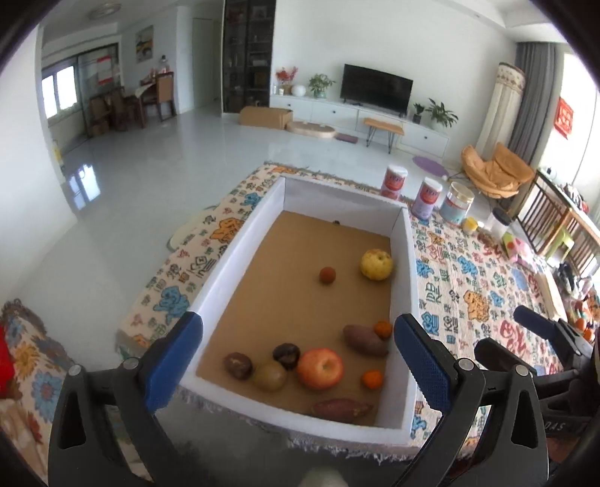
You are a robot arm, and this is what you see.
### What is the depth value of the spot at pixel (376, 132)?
Roughly 245.7 cm.

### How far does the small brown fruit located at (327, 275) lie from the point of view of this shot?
Around 43.1 cm.

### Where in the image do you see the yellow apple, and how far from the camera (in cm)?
(376, 264), 42.8 cm

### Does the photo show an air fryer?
no

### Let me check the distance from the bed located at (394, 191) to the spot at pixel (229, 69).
I'd need a view that shows the bed, and this one doesn't.

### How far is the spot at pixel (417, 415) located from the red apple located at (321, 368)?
About 20.2 cm apart.

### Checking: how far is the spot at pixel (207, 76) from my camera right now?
Its depth is about 331.1 cm.

